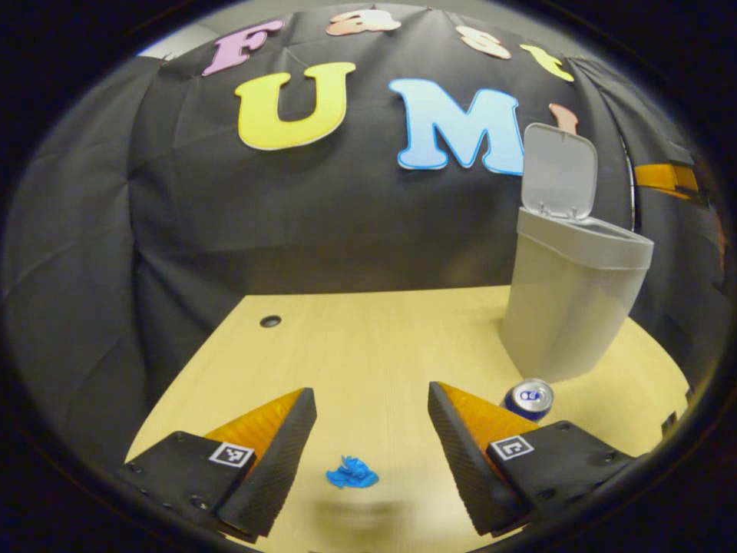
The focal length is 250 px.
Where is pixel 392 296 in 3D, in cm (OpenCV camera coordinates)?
(6.4, 5.9, 64.4)

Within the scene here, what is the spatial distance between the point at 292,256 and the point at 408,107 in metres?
0.508

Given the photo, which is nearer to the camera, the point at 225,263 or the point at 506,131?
the point at 506,131

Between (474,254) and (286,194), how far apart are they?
49.7 cm

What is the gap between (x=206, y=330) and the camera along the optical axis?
0.718m

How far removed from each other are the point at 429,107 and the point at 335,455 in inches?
30.54

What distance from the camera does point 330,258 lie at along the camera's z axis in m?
0.603

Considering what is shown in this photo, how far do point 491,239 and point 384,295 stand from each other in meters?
0.331

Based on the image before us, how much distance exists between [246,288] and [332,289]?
0.258 m

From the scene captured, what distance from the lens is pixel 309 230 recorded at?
0.570 meters

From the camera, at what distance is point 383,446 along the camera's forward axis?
26.8 centimetres

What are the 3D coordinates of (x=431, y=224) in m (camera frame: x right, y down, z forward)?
(0.150, -0.142, 0.564)

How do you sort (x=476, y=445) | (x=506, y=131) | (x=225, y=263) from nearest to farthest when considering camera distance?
1. (x=476, y=445)
2. (x=506, y=131)
3. (x=225, y=263)

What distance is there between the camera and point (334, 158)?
0.493 m

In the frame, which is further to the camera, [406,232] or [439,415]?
[406,232]

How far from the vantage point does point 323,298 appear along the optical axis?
2.114 ft

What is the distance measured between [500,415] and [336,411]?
12.77 inches

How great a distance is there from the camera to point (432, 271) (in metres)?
0.616

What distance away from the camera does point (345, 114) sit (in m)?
0.444

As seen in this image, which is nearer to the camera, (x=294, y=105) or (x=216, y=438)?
(x=216, y=438)

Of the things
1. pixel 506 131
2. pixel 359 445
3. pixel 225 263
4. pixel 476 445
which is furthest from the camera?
pixel 225 263

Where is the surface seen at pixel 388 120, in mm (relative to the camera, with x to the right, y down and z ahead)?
(47, -403, 450)

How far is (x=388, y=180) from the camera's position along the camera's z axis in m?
0.518
